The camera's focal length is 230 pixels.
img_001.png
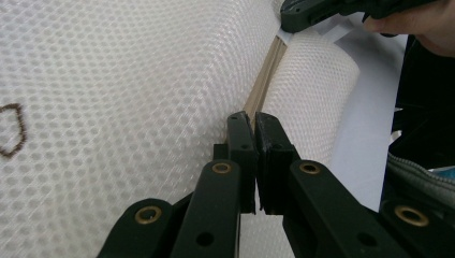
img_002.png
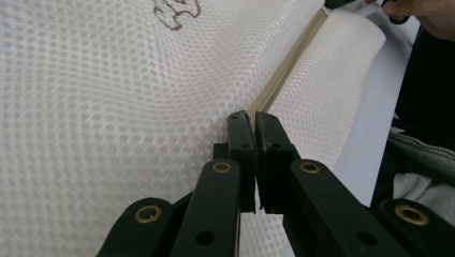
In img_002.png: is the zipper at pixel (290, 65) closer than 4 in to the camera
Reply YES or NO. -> NO
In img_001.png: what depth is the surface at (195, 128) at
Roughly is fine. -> about 4 in
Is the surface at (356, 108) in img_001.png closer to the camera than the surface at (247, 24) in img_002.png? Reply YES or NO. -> NO
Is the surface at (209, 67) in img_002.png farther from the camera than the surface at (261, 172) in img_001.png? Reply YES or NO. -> YES
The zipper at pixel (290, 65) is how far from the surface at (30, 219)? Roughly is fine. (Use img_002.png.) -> about 7 in
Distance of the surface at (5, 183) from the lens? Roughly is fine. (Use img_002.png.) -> about 3 in
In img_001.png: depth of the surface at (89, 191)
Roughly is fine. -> about 3 in
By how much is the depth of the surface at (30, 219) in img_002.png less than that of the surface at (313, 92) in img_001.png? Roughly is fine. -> 3 in
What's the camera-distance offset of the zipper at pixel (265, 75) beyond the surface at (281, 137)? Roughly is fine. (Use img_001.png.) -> about 3 in
